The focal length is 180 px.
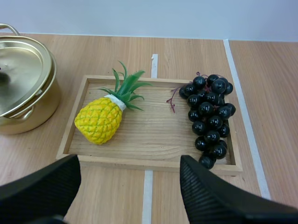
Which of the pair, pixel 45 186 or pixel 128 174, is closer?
pixel 45 186

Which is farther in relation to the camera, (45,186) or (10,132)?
(10,132)

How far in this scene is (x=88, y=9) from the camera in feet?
1.245

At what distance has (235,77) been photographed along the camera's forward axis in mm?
362

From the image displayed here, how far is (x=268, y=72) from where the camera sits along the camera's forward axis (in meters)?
0.369

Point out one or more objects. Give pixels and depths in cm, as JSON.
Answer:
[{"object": "yellow pineapple", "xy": [100, 120], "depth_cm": 24.2}, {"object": "wooden tray", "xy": [153, 161], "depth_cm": 25.4}]

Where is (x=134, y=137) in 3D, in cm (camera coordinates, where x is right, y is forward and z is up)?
(-2.7, 28.8, -3.8)

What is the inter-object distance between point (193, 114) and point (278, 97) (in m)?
0.192

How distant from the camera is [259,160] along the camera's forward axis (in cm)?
27.6

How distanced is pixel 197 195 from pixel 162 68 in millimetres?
321

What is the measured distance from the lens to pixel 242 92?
13.47 inches

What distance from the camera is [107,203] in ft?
0.806

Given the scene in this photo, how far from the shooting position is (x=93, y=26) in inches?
16.27

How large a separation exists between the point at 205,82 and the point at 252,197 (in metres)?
0.253

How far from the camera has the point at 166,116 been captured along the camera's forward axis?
308 millimetres

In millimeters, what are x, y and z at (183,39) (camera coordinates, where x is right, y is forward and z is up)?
(77, 421, 173)

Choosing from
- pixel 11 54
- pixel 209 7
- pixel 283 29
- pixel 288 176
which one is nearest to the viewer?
pixel 288 176

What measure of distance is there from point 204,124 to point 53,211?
0.688 ft
